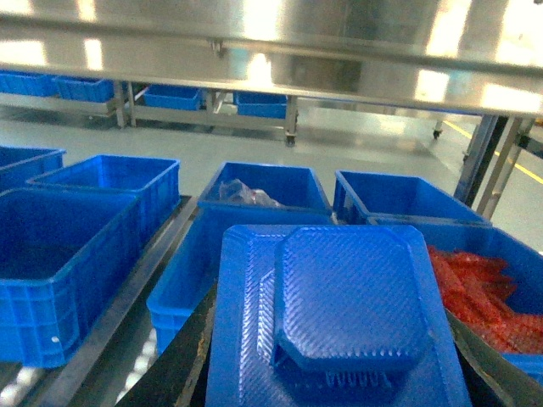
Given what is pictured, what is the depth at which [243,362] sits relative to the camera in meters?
0.06

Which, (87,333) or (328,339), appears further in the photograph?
(87,333)

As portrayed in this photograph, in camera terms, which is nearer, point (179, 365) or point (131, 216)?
point (179, 365)

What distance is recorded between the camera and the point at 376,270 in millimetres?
67

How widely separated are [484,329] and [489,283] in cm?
22.6

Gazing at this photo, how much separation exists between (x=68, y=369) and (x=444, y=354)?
620mm

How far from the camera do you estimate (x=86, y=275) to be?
1.953 feet

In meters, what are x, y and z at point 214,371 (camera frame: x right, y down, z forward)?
(-0.012, 0.029, 0.062)

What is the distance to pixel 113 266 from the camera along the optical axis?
28.37 inches

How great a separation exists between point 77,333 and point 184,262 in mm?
208

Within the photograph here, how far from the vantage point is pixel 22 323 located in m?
0.51

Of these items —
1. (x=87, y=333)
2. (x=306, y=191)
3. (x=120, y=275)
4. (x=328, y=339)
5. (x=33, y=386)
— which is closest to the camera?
(x=328, y=339)

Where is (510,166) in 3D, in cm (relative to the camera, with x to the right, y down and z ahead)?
(72.7, -14.0, 106.9)

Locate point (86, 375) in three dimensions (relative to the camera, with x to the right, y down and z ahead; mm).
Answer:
(-295, 252, 517)

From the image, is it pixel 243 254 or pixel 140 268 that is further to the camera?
pixel 140 268

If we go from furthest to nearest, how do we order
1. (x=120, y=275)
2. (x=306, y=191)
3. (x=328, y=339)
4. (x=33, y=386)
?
(x=306, y=191)
(x=120, y=275)
(x=33, y=386)
(x=328, y=339)

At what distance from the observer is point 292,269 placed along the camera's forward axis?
6.5 cm

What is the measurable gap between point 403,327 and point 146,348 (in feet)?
2.12

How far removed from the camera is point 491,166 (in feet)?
3.70

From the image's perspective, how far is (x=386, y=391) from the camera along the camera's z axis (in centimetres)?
6.1

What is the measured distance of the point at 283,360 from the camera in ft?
0.20

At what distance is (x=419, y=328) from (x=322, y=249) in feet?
0.07

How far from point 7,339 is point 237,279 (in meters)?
0.63
